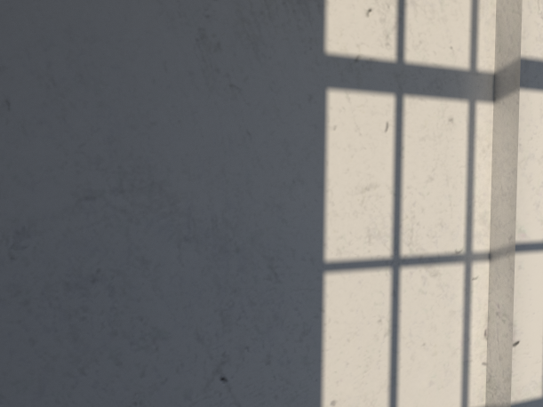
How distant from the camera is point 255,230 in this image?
2541mm

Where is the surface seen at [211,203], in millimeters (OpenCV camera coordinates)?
(-183, 2, 2462)

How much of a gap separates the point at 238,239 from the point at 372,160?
0.59 m

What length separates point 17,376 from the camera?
220 cm

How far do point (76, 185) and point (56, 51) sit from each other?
372 millimetres

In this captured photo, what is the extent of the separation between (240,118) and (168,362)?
0.78 meters

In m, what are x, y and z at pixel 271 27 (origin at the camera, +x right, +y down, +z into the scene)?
(0.00, -0.56, 2.54)

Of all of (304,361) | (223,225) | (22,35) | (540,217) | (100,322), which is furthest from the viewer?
(540,217)

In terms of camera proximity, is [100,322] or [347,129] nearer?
[100,322]

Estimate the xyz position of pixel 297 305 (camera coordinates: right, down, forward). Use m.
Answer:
(0.09, 0.34, 2.63)

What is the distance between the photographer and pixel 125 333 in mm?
2345

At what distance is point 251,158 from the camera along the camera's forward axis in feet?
8.28

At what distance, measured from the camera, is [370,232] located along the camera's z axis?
277 cm

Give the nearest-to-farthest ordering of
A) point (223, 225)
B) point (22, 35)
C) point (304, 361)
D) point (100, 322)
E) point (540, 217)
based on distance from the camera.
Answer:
point (22, 35) < point (100, 322) < point (223, 225) < point (304, 361) < point (540, 217)

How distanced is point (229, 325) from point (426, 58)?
1207 millimetres

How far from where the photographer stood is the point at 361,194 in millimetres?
2742

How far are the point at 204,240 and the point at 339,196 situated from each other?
52 cm

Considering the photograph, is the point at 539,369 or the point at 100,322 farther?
the point at 539,369

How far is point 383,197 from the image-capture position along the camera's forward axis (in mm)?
2789

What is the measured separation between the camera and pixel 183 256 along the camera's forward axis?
2423 millimetres

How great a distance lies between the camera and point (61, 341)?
225 cm

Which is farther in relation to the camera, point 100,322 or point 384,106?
point 384,106

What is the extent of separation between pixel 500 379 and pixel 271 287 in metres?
1.08
